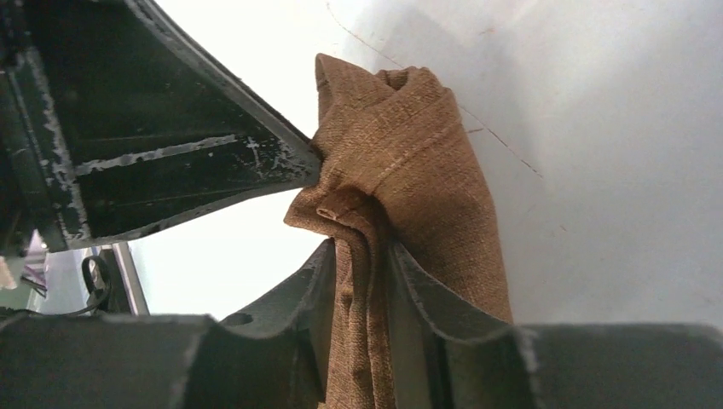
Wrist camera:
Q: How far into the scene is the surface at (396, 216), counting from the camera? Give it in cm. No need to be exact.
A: 13 cm
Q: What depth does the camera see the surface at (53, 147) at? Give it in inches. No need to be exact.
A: 3 in
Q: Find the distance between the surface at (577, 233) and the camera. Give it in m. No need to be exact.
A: 0.12 m
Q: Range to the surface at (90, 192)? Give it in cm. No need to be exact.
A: 9 cm
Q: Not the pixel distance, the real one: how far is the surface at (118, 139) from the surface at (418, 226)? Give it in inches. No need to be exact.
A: 4 in
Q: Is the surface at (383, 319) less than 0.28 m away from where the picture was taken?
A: yes
